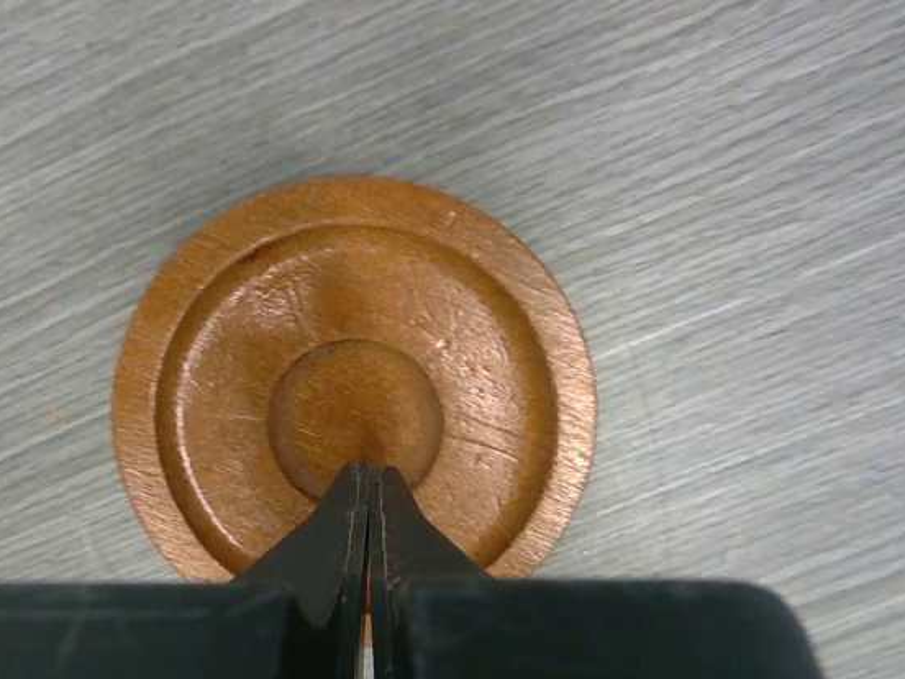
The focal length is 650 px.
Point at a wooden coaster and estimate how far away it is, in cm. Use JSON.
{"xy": [348, 318], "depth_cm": 14.4}
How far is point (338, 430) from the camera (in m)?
0.15
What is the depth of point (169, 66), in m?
0.14
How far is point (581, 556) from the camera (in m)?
0.16
